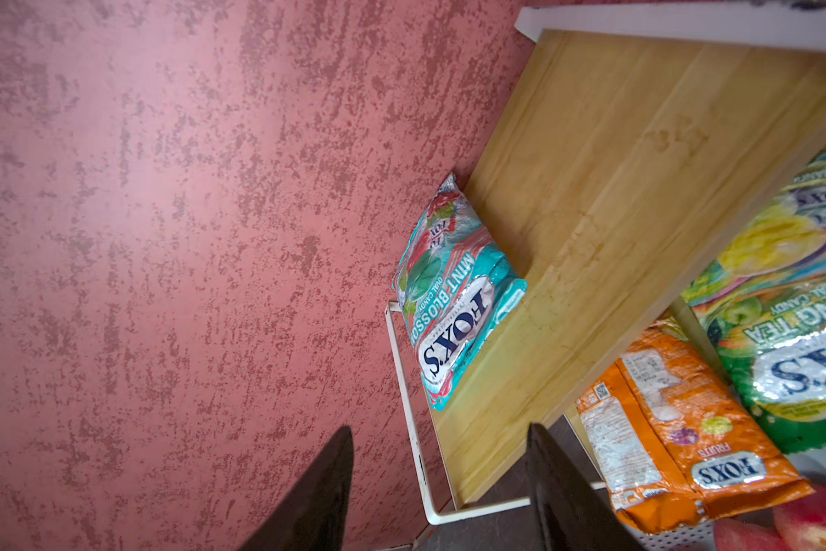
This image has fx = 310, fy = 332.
To get the orange packet at 693,465 out of the picture by the shortest sideways route, do I slide it left or right?
right
Using the usual image convention with the origin at the top-left corner, which has a greater row index: the orange packet at 693,465 or the pinched packet at 457,285?
the orange packet
Scrolling through this picture from its lower end, which of the orange packet at 693,465 or the pinched packet at 457,285 do you come across first?
the orange packet
Suppose the orange packet at 693,465 leans over sideways onto the pinched packet at 457,285. Which side of the orange packet at 693,465 should be propped, left or right, camera's view?
left
